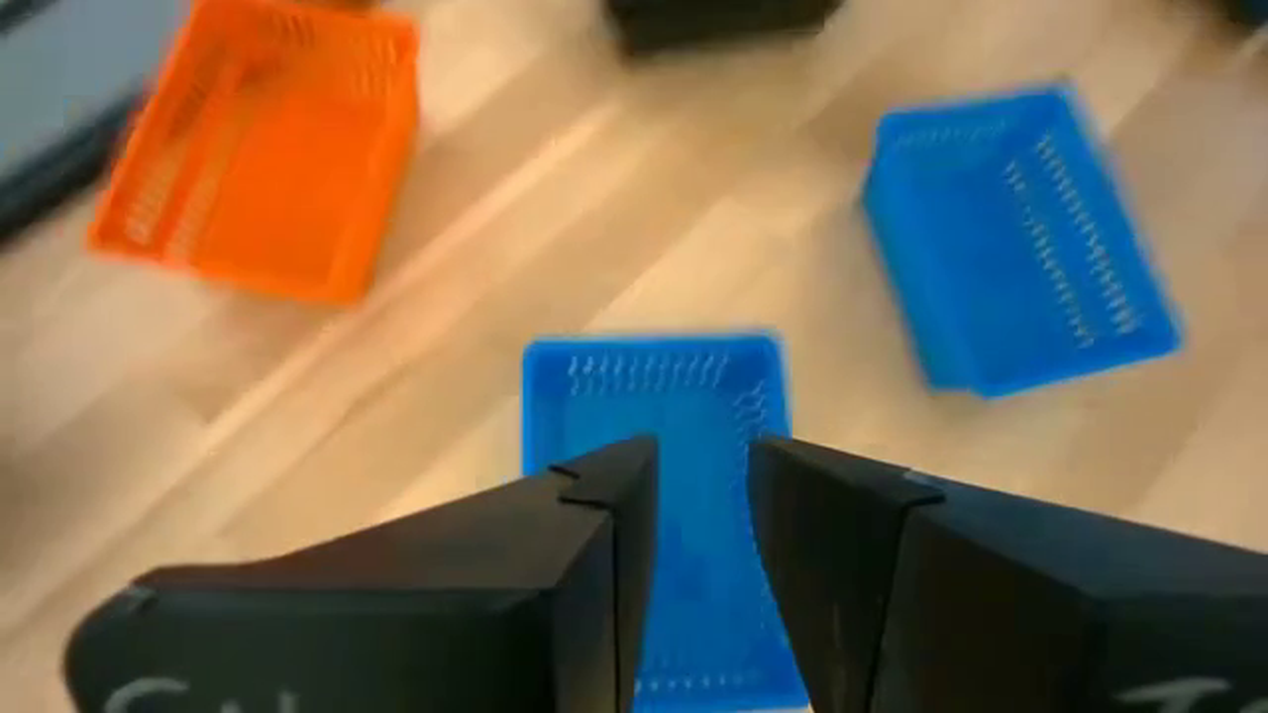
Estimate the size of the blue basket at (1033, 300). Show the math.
Physical size ≈ 15.8 cm
Edges: (961, 103), (1061, 379)
Size in pixels = √((1061 - 961)² + (379 - 103)²) = 294 px
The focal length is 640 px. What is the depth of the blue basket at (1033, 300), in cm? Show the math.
Distance = focal length · physical size / size in pixels = 640 · 15.8 / 294 = 34.4 cm
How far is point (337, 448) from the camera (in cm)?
32.3
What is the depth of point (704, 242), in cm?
37.2
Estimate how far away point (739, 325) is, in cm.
36.1
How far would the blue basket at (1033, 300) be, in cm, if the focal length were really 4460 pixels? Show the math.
Distance = focal length · physical size / size in pixels = 4460 · 15.8 / 294 = 239.7 cm
